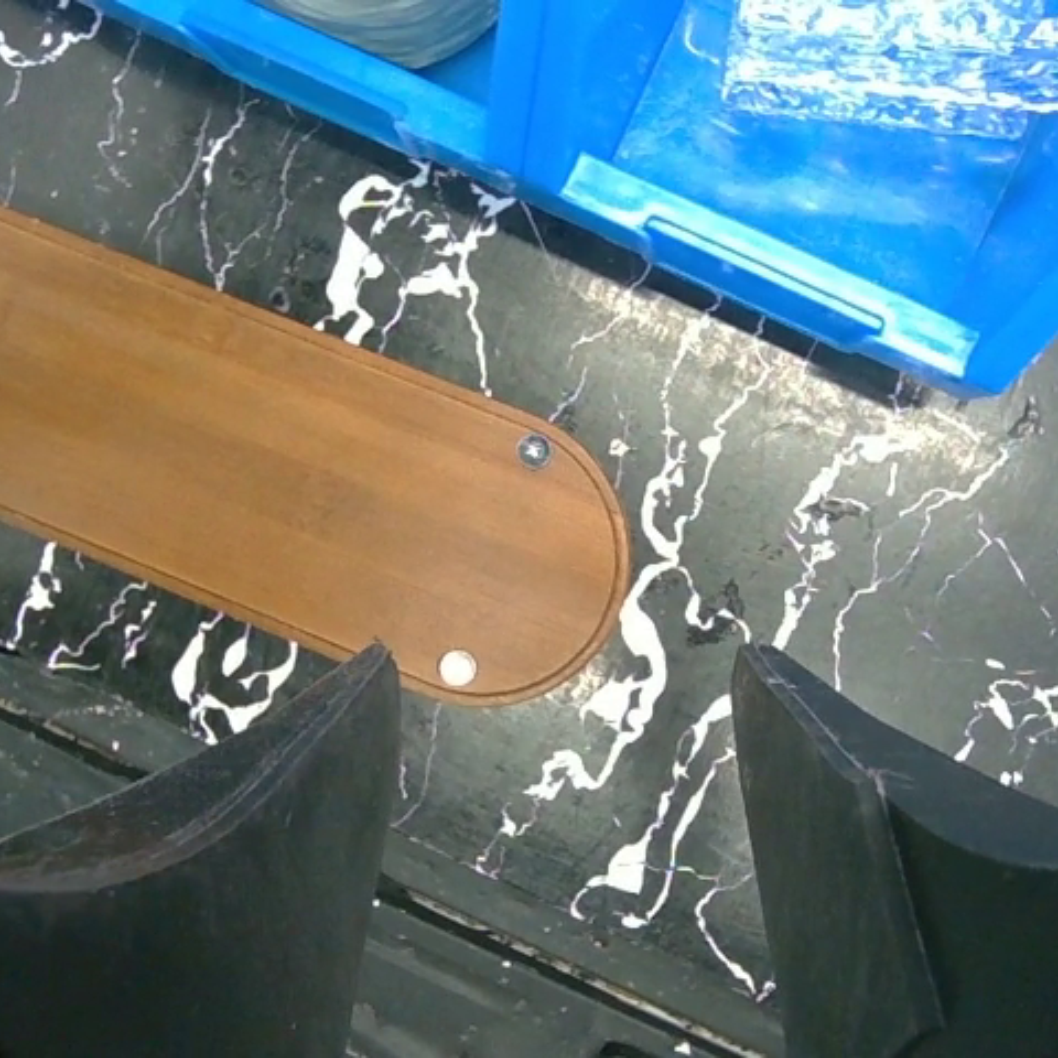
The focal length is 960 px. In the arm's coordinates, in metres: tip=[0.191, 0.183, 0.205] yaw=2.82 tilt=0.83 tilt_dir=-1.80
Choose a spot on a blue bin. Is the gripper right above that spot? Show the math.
Blue bin: pixel (924, 243)
Where the gripper would land: (599, 569)
Gap right in the picture ≈ 0.109 m
Gap up in the picture ≈ 0.109 m
Picture right, in the arm's axes = (cos(yaw), sin(yaw)) = (cos(2.82), sin(2.82)) = (-0.949, 0.316)
Picture up, in the arm's axes = (-sin(yaw), cos(yaw)) = (-0.316, -0.949)
Move = gap right · picture right + gap up · picture up = 0.109 · (-0.949, 0.316) + 0.109 · (-0.316, -0.949) = (-0.138, -0.069) m
Target = tip + move = (0.191, 0.183) + (-0.138, -0.069) = (0.053, 0.114) m
Distance to move = √((-0.138)² + (-0.069)²) = 0.154 m
Lined up (within 0.02 m)? 0.154 ≥ 0.02, so no
